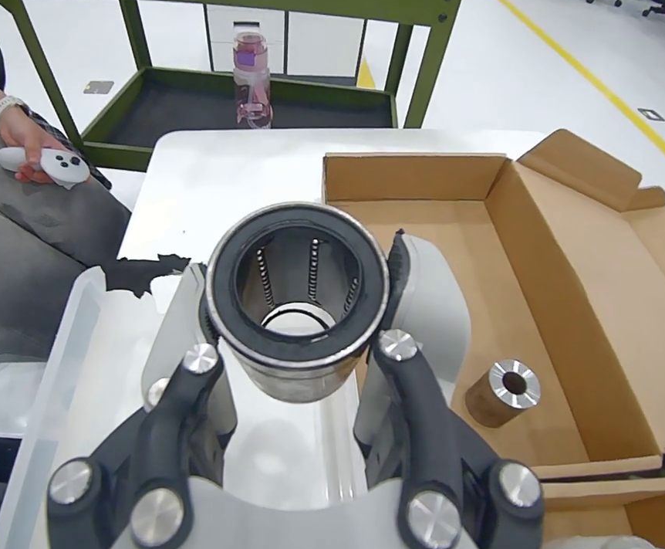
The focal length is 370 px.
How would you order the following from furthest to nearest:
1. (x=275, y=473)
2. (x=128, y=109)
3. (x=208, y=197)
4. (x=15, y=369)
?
(x=128, y=109), (x=15, y=369), (x=208, y=197), (x=275, y=473)

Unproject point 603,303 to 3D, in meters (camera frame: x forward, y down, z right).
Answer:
(0.318, 0.025, 0.232)

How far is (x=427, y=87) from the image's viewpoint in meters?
0.552

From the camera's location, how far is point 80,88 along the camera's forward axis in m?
1.697

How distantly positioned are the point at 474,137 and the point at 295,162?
0.273 metres

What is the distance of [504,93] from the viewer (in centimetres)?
193.0

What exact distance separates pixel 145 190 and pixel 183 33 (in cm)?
225.6

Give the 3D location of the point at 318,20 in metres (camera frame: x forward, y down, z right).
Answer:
(1.669, -1.194, -0.071)

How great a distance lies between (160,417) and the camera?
0.075m

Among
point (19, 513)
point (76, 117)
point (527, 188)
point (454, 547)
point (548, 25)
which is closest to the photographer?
point (454, 547)

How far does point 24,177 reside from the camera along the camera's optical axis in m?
0.531

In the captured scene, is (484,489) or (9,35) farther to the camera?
(9,35)

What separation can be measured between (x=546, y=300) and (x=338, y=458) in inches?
9.61

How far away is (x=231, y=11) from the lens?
1.639 m

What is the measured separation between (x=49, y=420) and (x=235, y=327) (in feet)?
0.643

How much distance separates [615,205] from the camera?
19.03 inches

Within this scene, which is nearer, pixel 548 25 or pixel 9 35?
pixel 9 35

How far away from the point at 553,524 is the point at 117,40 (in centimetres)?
278.8

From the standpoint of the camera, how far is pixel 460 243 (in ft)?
1.405

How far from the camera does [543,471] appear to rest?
0.766 ft

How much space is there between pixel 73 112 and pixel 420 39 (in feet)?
6.736

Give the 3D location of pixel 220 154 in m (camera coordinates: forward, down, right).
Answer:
(0.504, -0.167, -0.159)

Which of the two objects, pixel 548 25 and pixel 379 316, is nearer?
pixel 379 316
